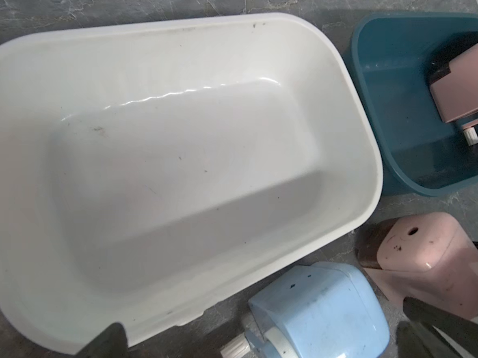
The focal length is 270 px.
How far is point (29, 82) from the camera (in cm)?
15.7
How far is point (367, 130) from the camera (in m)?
0.22
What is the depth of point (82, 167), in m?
0.20
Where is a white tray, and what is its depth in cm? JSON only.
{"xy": [167, 154], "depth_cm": 22.0}
